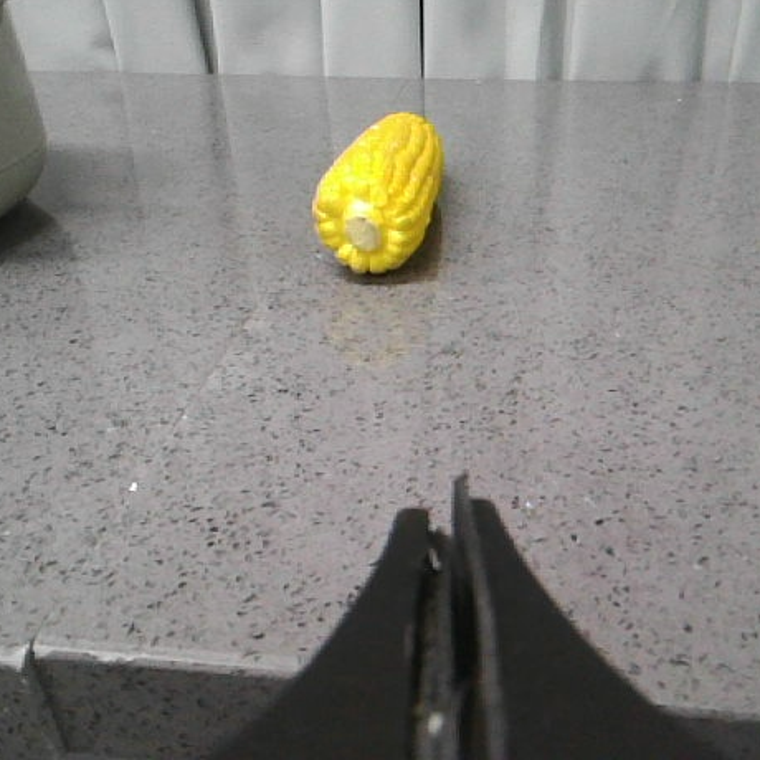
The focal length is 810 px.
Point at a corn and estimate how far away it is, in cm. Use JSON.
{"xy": [380, 192], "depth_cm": 34.4}
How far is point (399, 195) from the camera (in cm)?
34.9
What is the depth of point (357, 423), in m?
0.27
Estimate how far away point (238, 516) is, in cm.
22.9
